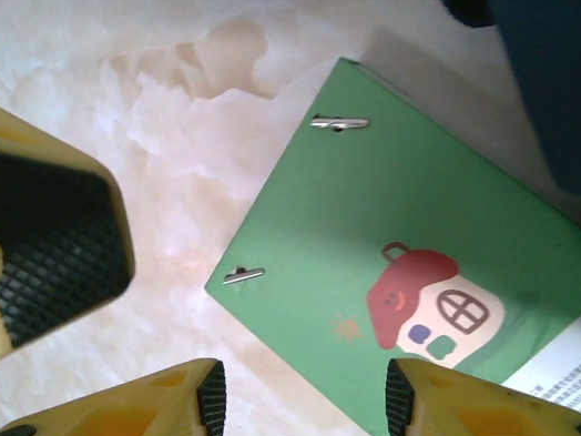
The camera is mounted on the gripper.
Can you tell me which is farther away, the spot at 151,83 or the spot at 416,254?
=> spot at 151,83
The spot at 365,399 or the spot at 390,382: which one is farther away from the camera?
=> spot at 365,399
